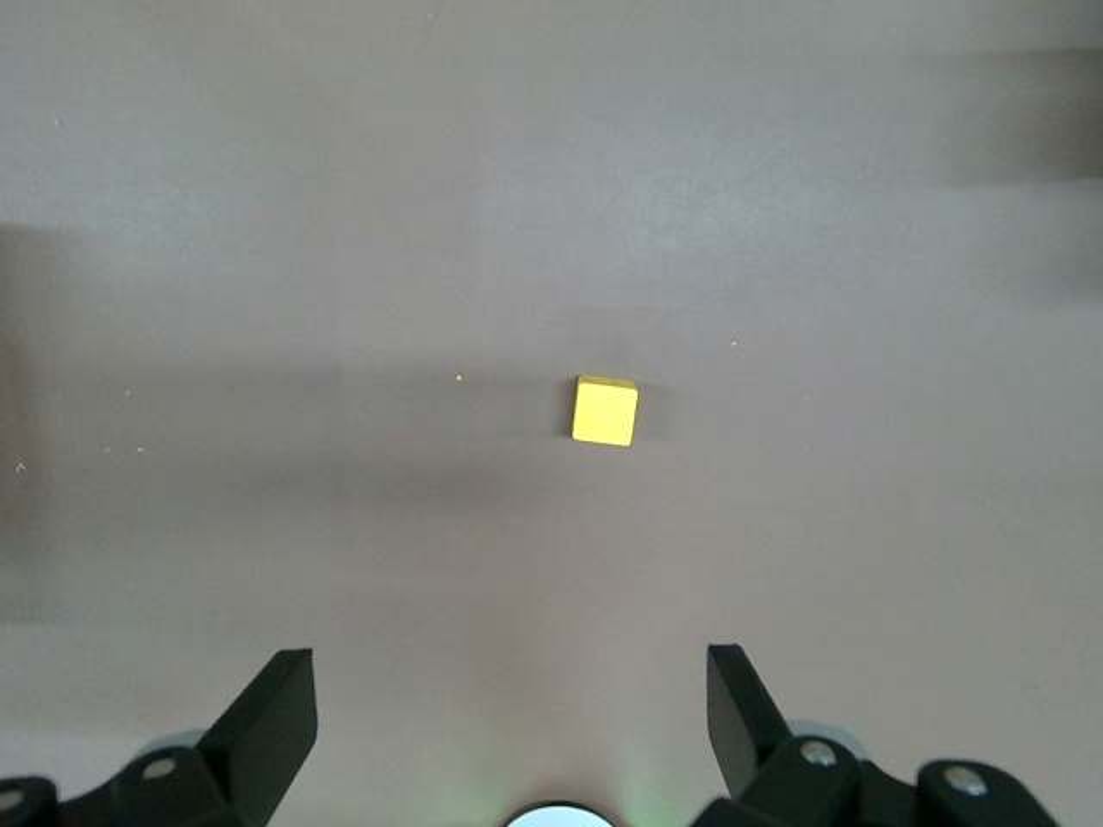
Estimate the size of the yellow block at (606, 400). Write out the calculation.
Actual size ≈ 5.4 cm
Endpoints: (601, 441), (609, 378)
Size in the image = √((609 - 601)² + (441 - 378)²) = 64 px
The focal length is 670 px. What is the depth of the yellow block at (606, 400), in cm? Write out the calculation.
Depth = focal length × actual size / size in the image = 670 × 5.4 / 64 = 56.5 cm
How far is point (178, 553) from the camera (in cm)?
64.6
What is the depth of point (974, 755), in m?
0.665
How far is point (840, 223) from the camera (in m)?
0.561
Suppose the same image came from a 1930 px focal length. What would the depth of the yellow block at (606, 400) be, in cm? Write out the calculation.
Depth = focal length × actual size / size in the image = 1930 × 5.4 / 64 = 162.8 cm
